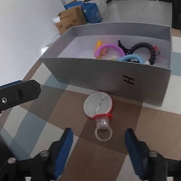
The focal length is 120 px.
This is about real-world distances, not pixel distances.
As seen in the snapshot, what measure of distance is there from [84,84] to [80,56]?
93mm

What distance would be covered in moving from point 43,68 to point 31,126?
15.0 cm

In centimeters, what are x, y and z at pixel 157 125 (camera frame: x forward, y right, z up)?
(11.5, 7.7, -3.9)

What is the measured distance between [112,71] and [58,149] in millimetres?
90

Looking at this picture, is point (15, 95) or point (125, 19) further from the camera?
point (125, 19)

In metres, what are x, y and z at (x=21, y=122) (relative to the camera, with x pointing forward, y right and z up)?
(0.194, -0.136, -0.058)

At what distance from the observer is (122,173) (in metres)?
0.097

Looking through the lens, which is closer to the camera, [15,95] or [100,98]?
[15,95]

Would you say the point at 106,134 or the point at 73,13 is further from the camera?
the point at 73,13

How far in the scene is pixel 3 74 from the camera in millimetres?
791

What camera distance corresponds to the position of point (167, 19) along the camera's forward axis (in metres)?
0.998

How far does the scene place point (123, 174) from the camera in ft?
0.318

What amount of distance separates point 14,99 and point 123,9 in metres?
1.909

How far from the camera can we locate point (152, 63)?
0.488ft

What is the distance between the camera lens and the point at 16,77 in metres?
0.907

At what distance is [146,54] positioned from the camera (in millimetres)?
181

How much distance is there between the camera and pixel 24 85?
3.73 inches

